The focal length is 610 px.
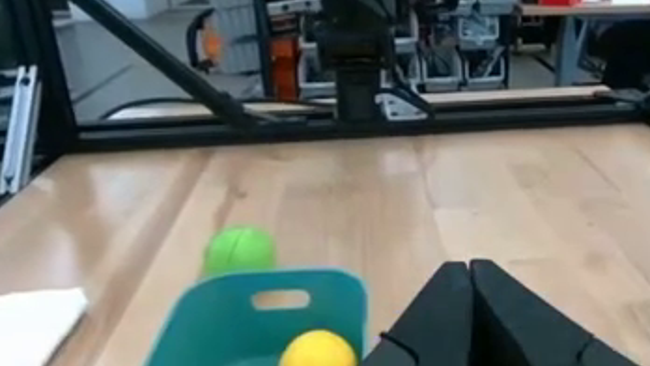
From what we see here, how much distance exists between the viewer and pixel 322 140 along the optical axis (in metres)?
0.765

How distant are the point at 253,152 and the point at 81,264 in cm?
27.1

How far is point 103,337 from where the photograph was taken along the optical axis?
428mm

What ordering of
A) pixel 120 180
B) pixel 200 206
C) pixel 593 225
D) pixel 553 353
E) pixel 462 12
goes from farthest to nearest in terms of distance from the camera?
1. pixel 462 12
2. pixel 120 180
3. pixel 200 206
4. pixel 593 225
5. pixel 553 353

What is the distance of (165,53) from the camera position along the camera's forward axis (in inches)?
29.19

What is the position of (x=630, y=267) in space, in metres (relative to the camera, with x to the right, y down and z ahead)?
(0.240, 0.067, 0.444)

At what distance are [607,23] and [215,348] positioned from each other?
2.986 metres

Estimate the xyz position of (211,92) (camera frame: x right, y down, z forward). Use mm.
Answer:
(-135, -111, 762)

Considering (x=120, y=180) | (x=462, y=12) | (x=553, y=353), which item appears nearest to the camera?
(x=553, y=353)

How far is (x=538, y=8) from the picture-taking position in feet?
8.374

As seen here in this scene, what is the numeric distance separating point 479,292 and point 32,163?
0.756 m

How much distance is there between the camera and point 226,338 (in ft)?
1.203

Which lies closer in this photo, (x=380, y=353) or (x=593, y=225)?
(x=380, y=353)

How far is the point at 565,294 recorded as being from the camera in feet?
1.384

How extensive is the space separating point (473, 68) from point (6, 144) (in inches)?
89.95

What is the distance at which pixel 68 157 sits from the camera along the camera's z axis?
0.769 m

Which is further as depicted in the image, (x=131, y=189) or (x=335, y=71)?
(x=335, y=71)

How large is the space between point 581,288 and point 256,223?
292 millimetres

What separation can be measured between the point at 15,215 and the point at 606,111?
27.46 inches

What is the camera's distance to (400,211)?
0.568m

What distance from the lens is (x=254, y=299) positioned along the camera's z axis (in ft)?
1.207

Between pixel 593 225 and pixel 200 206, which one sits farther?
pixel 200 206

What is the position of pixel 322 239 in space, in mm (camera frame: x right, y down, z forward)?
(0, 50, 531)
